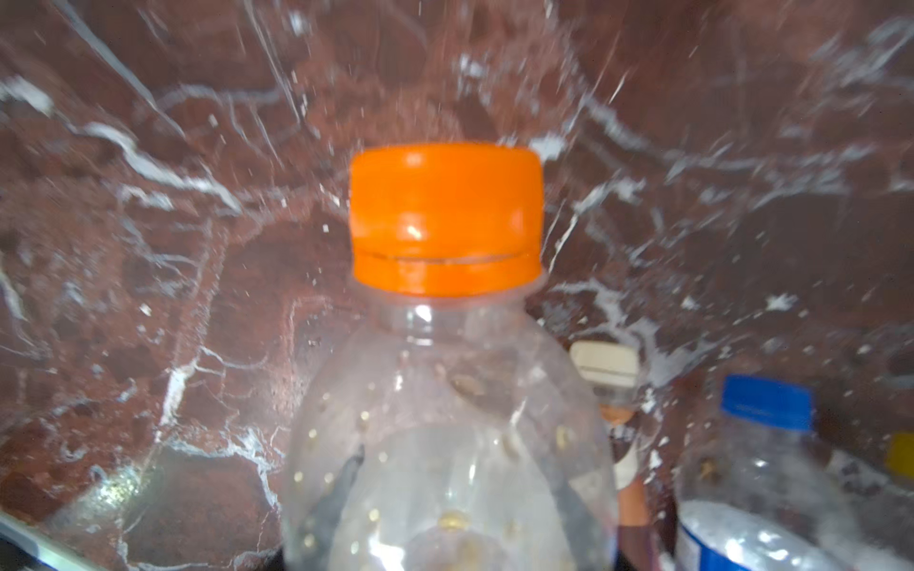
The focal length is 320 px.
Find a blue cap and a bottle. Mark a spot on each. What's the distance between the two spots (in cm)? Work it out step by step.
Blue cap: at (766, 401), depth ≈ 14.5 cm
Bottle: at (766, 516), depth ≈ 13.8 cm
Difference across the image ≈ 4.4 cm
Depth difference = 14.5 - 13.8 = 0.7 cm
Total distance = sqrt(difference across the image^2 + depth difference^2) = sqrt(4.4^2 + 0.7^2) = 4.5 cm
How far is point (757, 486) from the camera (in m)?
0.14
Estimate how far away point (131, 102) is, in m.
0.21
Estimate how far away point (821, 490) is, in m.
0.14
